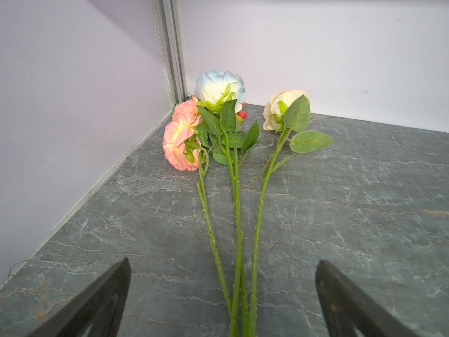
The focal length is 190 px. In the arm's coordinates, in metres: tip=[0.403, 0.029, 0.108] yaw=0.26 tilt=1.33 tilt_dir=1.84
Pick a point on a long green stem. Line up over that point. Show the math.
Long green stem: at (286, 132)
Going straight down, the gripper lands at: (216, 325)
Gap right in the image ≈ 0.110 m
Gap up in the image ≈ 0.215 m
Image right, in the arm's axes = (cos(yaw), sin(yaw)) = (cos(0.26), sin(0.26)) = (0.966, 0.257)
Image up, in the arm's axes = (-sin(yaw), cos(yaw)) = (-0.257, 0.966)
Move = gap right × image right + gap up × image up = 0.110 × (0.966, 0.257) + 0.215 × (-0.257, 0.966) = (0.051, 0.236) m
Goal = tip + move = (0.403, 0.029) + (0.051, 0.236) = (0.454, 0.265) m
Distance to move = √(0.051² + 0.236²) = 0.241 m
Lined up before the move (within 0.02 m)? 0.241 ≥ 0.02, so no
